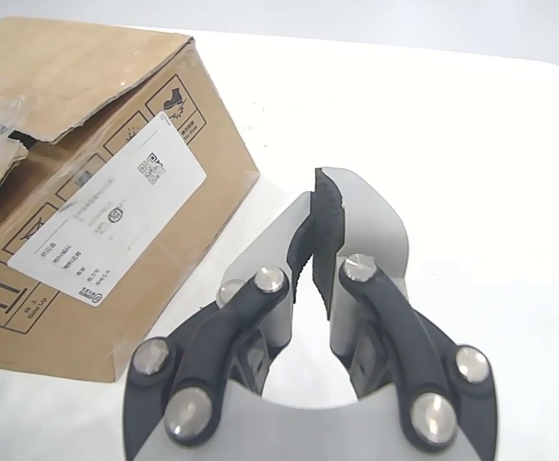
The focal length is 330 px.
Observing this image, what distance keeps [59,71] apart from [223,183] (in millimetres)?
152

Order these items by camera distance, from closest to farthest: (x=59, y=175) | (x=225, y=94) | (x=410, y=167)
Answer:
(x=59, y=175)
(x=410, y=167)
(x=225, y=94)

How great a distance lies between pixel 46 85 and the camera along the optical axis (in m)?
0.238

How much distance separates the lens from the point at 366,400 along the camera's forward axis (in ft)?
0.212

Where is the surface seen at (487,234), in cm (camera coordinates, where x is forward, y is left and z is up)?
(26.3, -18.0, -0.5)

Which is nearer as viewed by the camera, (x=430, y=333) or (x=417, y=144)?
(x=430, y=333)

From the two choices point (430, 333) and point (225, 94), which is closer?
point (430, 333)

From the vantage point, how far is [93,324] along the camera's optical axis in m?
0.263

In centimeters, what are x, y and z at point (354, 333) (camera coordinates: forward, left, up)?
(9.1, -2.0, -2.8)

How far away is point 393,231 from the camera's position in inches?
3.72

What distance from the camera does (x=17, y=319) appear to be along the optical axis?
0.703 ft

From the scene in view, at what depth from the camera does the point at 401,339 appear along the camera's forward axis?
2.81 inches

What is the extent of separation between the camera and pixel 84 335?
0.856 ft

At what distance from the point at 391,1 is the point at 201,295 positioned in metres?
1.860

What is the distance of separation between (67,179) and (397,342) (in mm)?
208

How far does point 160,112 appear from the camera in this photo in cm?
23.2

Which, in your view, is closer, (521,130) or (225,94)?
(521,130)

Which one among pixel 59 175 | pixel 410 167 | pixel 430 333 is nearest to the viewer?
pixel 430 333

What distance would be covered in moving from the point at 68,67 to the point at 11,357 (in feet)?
0.662

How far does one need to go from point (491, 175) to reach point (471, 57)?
0.623 feet

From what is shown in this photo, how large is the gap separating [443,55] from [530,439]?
410mm

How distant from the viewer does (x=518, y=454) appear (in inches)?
7.78

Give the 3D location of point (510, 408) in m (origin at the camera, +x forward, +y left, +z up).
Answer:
(0.209, -0.155, -0.123)
